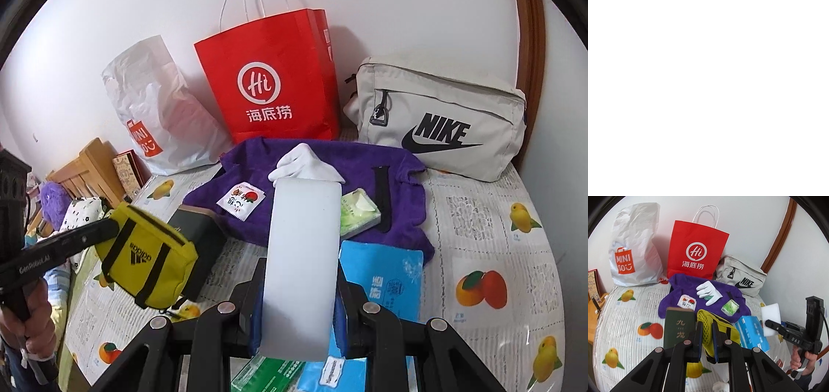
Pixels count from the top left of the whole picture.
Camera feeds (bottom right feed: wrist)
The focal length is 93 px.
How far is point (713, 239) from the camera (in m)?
0.309
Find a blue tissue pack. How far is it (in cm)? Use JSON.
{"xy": [752, 333], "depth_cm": 27.0}
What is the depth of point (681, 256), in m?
0.341
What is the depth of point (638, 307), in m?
0.254
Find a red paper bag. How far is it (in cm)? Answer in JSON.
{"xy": [696, 252], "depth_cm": 33.8}
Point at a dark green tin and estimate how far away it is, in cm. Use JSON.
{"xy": [676, 328], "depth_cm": 20.1}
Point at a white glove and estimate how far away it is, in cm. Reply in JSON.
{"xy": [708, 292], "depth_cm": 37.8}
